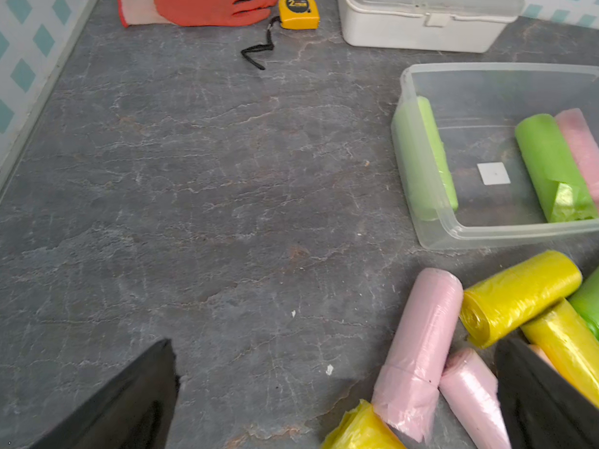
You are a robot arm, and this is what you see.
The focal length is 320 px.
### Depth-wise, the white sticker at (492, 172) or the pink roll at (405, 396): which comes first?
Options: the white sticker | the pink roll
the pink roll

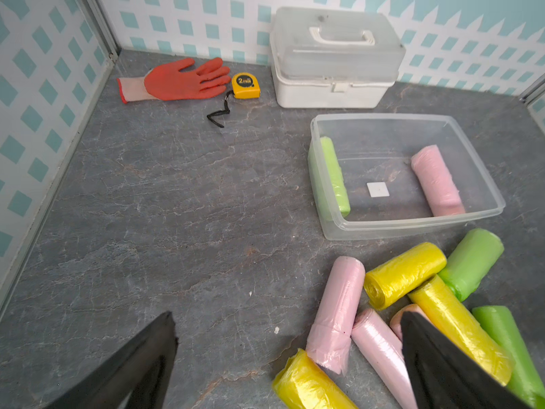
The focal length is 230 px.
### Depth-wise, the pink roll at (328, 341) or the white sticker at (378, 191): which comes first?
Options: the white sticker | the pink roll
the pink roll

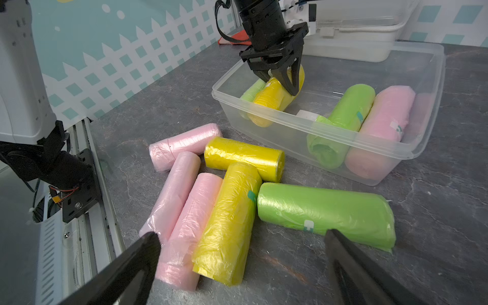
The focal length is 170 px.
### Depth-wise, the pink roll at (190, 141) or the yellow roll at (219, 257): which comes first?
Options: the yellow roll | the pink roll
the yellow roll

